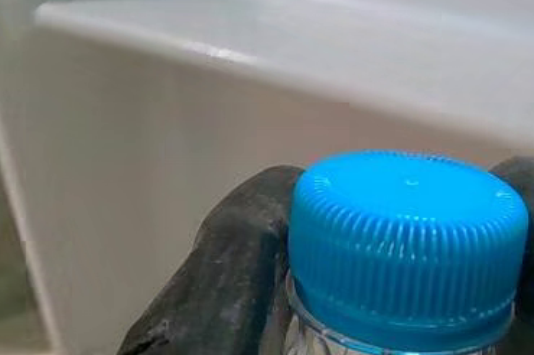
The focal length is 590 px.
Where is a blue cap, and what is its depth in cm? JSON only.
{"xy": [409, 243], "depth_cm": 6.5}
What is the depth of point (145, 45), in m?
0.236
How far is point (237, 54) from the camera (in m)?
0.218
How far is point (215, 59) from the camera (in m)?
0.222
